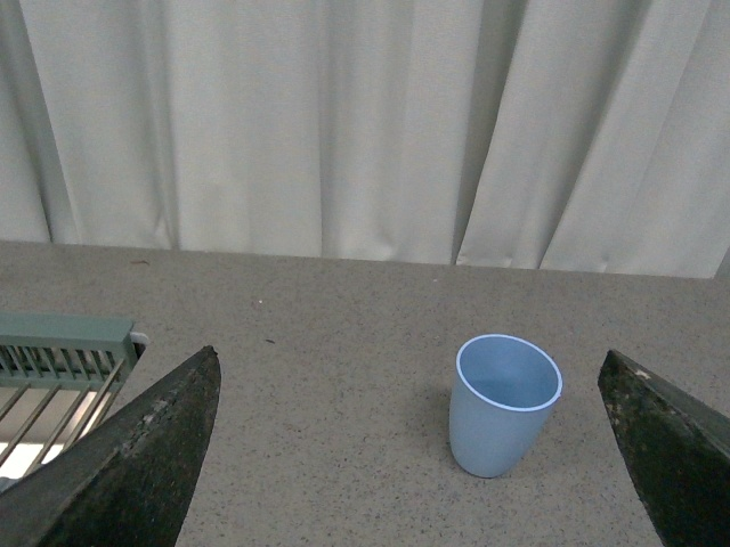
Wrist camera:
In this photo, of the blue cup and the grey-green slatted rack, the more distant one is the grey-green slatted rack.
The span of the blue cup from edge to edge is 7.4 cm.
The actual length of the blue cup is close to 11.7 cm.
